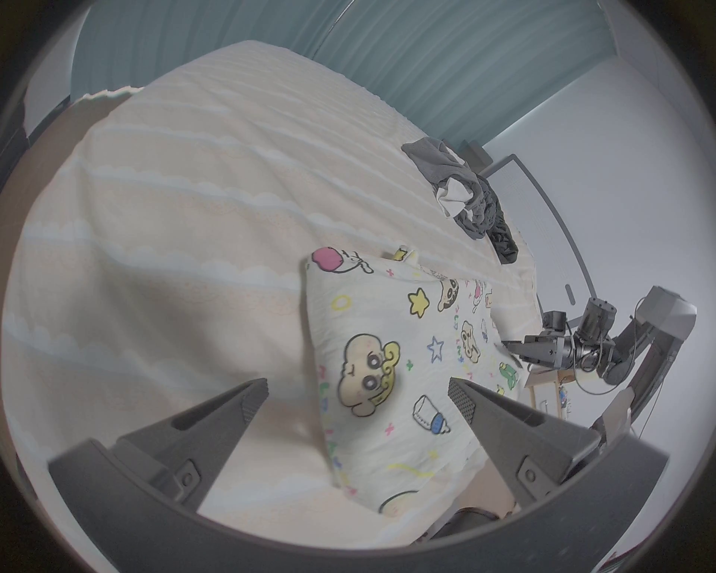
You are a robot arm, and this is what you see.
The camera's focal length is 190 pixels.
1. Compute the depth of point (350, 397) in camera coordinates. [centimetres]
9.6
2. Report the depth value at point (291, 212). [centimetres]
17.3
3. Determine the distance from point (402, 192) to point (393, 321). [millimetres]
298
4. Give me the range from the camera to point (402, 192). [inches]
13.4
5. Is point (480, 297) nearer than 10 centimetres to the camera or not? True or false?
False
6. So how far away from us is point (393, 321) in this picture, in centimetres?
12.9
